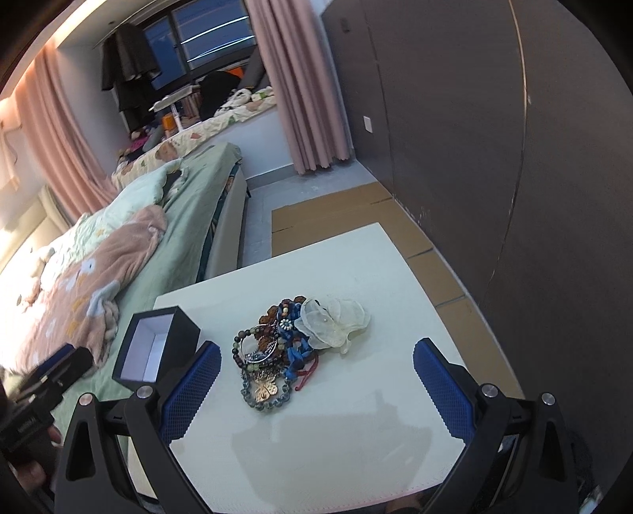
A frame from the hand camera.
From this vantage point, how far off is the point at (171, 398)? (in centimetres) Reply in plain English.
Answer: In camera coordinates, the point at (171, 398) has a depth of 6.3cm.
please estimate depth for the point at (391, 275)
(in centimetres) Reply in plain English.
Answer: Along the camera's viewing axis, the point at (391, 275) is 31.5cm out.
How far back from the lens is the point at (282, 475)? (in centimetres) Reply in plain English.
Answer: In camera coordinates, the point at (282, 475) has a depth of 17.5cm.
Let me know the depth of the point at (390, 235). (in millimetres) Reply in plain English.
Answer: The distance from the camera to the point at (390, 235) is 1049mm.
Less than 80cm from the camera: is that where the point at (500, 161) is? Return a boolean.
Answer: true
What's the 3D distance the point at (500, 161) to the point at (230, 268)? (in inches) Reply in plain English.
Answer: A string stretched from the point at (500, 161) to the point at (230, 268) would measure 37.4in.
